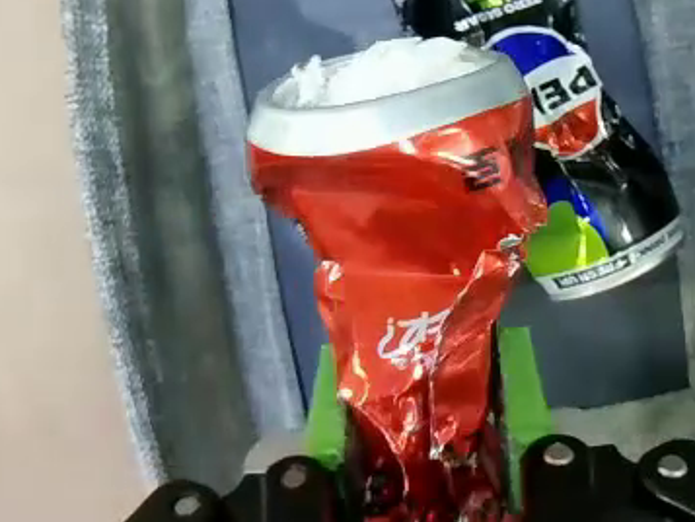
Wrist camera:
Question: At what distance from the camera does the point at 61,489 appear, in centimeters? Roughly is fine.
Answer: About 36 cm.

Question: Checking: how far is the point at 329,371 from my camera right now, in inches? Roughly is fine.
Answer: About 5 in.

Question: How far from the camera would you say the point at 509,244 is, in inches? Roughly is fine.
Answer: About 4 in.

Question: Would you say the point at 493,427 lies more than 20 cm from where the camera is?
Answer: Nope.

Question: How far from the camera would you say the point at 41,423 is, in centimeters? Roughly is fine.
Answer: About 35 cm.

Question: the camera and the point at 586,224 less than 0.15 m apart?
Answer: Nope.

